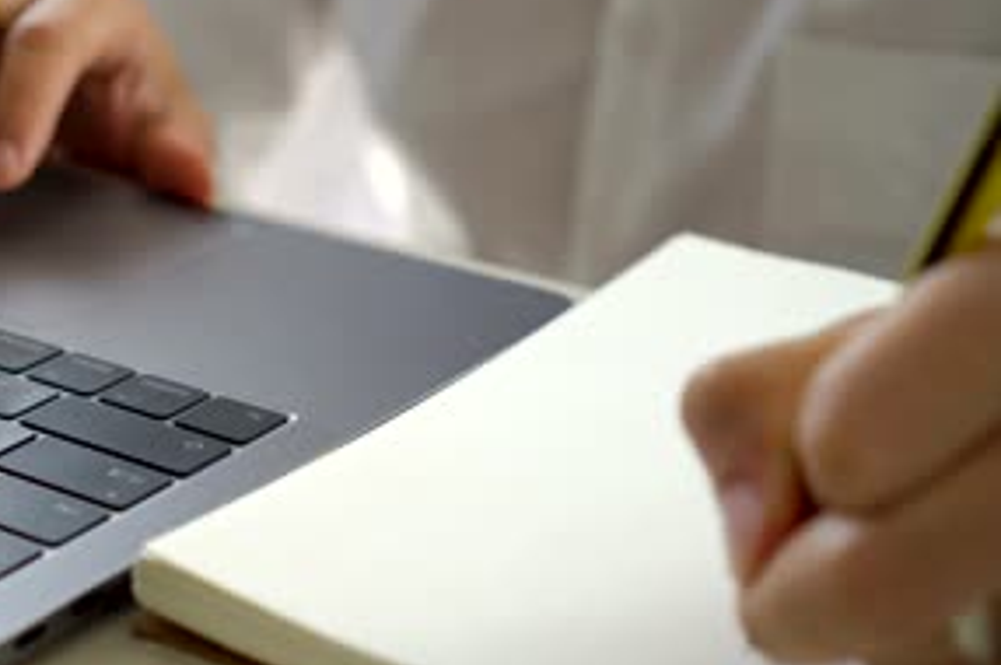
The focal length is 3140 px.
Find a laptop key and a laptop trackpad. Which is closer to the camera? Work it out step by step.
Laptop key: at (127, 435), depth ≈ 57.0 cm
Laptop trackpad: at (36, 239), depth ≈ 68.1 cm
Depths: 57.0 < 68.1
Closer to the camera: laptop key
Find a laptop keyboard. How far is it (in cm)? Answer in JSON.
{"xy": [36, 446], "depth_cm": 56.4}
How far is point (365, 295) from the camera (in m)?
0.64
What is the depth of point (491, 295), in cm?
63.9
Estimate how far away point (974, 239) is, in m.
0.45
